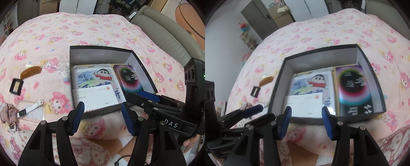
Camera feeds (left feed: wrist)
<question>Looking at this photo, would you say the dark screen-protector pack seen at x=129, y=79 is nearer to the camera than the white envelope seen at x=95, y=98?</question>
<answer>Nope</answer>
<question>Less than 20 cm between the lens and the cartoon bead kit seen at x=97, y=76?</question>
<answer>Nope</answer>
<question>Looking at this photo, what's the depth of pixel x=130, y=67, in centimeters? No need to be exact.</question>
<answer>That's 37 cm.</answer>
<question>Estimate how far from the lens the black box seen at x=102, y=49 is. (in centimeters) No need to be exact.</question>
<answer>Close to 30 cm.</answer>
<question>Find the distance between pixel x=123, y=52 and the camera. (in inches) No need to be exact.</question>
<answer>I'd say 14 in.</answer>
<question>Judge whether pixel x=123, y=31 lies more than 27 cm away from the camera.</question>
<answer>Yep</answer>
